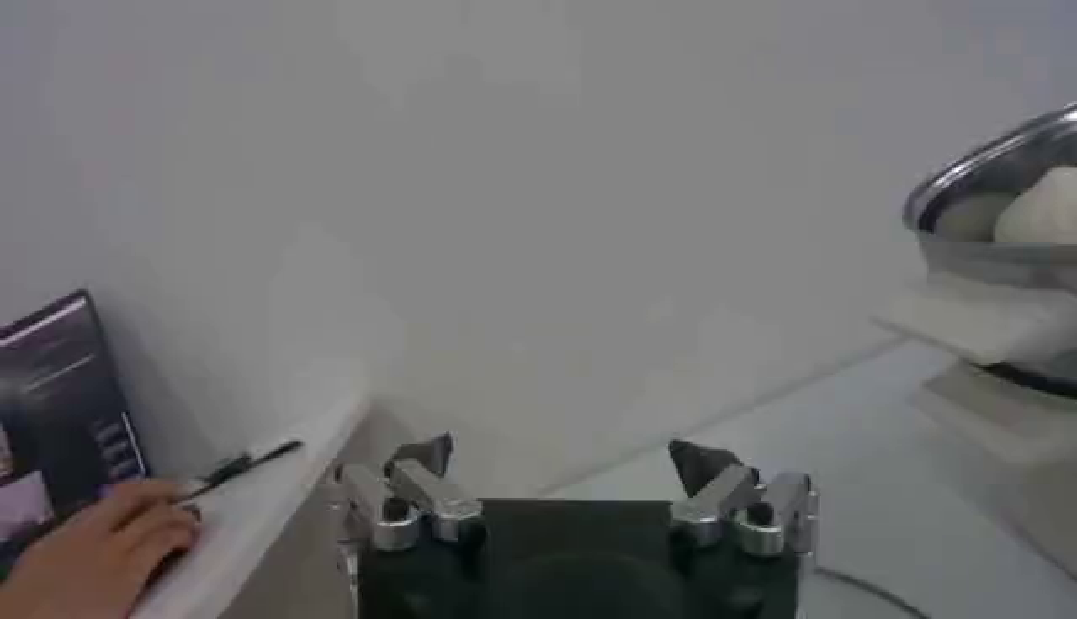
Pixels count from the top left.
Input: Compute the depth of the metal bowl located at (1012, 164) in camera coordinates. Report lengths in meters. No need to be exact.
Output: Approximately 0.37 meters.
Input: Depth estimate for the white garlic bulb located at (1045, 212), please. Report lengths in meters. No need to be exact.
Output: Approximately 0.34 meters.
